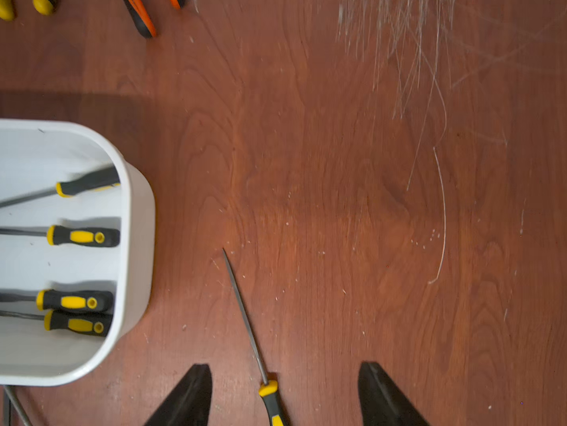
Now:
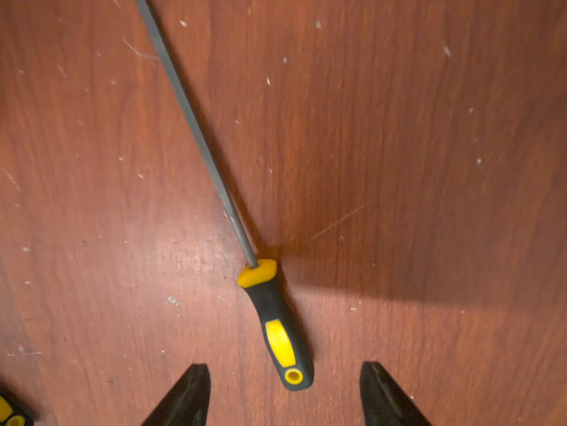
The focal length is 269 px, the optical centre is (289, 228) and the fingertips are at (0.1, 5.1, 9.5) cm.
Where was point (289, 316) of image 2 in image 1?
[283, 414]
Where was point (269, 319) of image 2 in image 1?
[273, 414]
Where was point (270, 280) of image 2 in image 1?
[274, 392]
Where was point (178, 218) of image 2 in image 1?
[229, 358]
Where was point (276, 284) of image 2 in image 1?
[277, 394]
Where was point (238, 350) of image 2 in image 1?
out of view
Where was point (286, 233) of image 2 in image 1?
[282, 366]
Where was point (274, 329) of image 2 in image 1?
[276, 421]
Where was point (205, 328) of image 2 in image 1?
out of view
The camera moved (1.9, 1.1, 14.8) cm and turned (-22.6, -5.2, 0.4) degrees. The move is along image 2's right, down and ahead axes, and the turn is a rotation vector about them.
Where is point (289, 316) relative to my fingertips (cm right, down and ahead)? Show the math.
Match in image 1: (283, 414)
Lens distortion: small, but non-square pixels can throw off triangulation
Depth: about 12.0 cm
Right of the camera: about 0.0 cm
Down from the camera: about 3.6 cm
Offset = (right, down, depth) - fingertips = (0.0, 3.6, 12.0) - (0.1, 5.1, 9.5) = (-0.1, -1.5, 2.5) cm
Between the fingers? no
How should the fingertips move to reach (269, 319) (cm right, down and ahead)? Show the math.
Match in image 1: (273, 414)
Lens distortion: small, but non-square pixels can throw off triangulation
Depth: about 11.4 cm
Right of the camera: about -0.8 cm
Down from the camera: about 3.6 cm
Offset = (right, down, depth) - fingertips = (-0.8, 3.6, 11.4) - (0.1, 5.1, 9.5) = (-0.9, -1.5, 1.9) cm
Between the fingers? no
